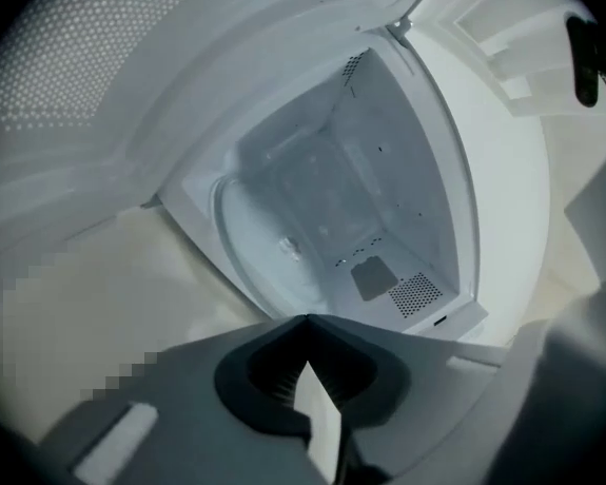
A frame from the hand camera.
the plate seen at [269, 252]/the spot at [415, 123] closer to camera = The spot at [415, 123]
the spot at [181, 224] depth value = 12 cm
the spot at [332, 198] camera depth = 37 cm
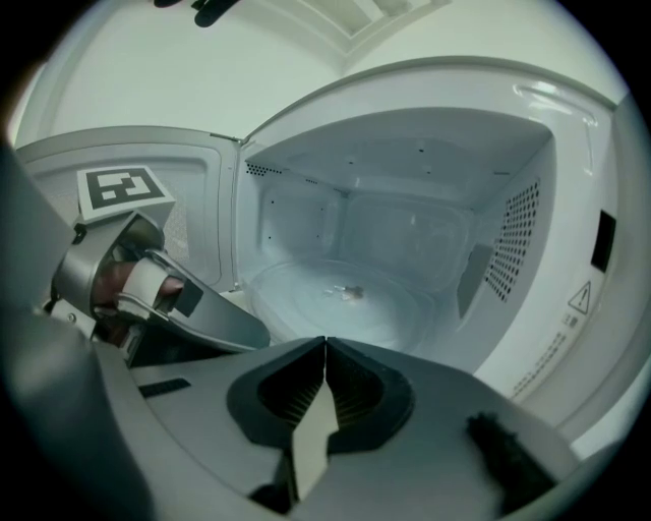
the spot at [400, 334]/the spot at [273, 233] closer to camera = The spot at [400, 334]
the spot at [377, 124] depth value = 7 cm
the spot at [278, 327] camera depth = 17 cm
